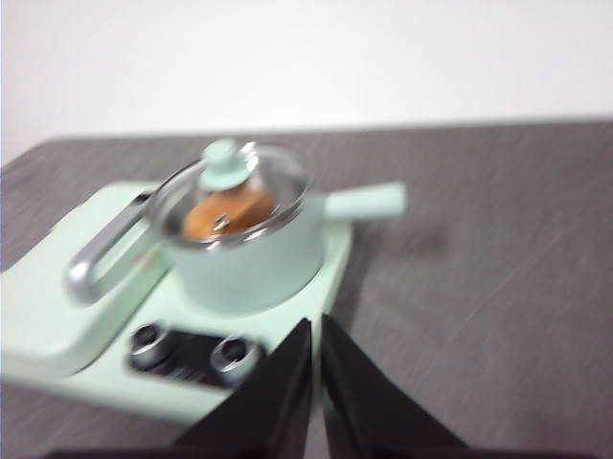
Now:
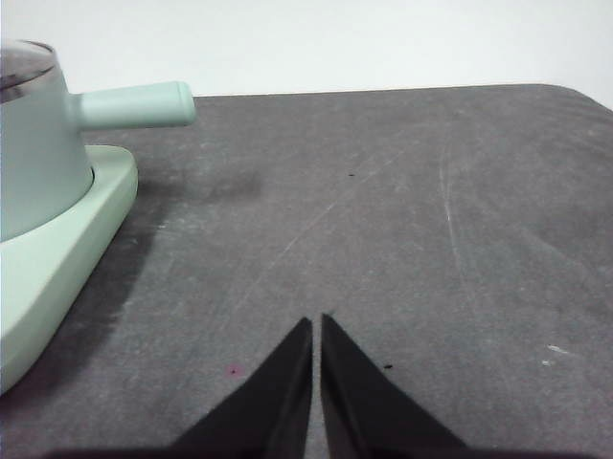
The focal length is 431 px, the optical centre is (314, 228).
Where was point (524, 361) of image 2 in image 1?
out of view
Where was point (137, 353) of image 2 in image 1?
hidden
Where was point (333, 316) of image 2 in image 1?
[510, 395]
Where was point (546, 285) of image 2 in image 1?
out of view
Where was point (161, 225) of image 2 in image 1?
[364, 280]
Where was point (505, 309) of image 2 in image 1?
out of view
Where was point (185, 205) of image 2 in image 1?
[382, 259]
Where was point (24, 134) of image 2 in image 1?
[294, 239]
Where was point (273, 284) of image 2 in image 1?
[458, 353]
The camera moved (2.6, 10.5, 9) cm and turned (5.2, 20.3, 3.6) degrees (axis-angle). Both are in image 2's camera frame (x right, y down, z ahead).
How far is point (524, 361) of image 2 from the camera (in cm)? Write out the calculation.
Match in image 1: out of view, so can't triangulate
Depth by eye ≈ 25.4 cm
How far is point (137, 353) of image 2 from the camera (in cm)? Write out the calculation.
Match in image 1: hidden, so can't triangulate
Depth by eye ≈ 26.3 cm
